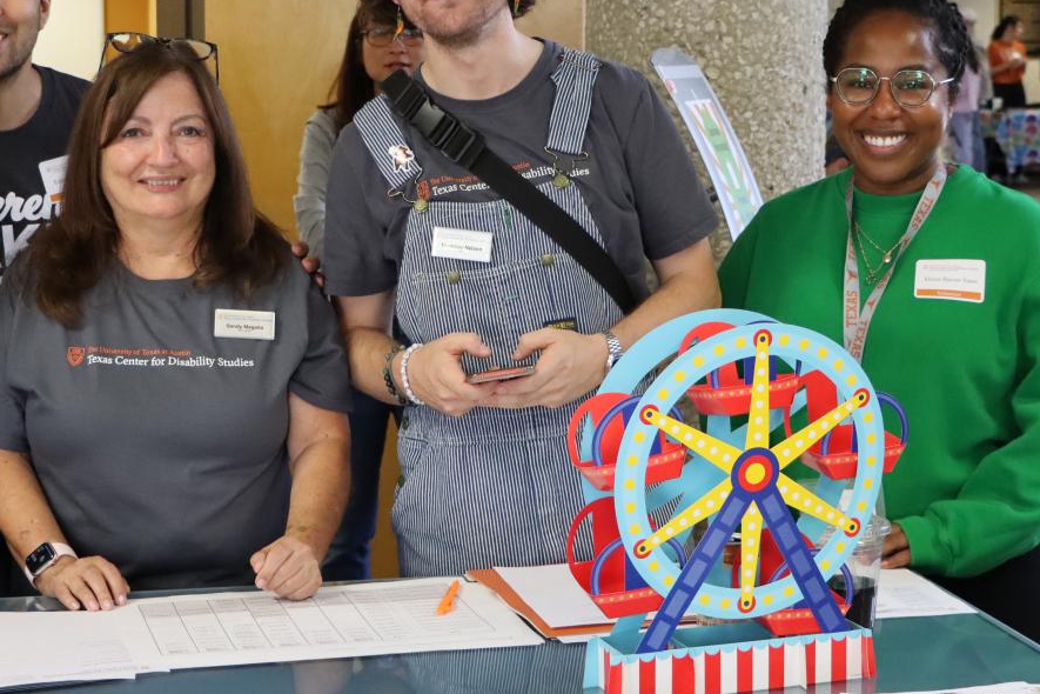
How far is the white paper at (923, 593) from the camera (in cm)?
206.6
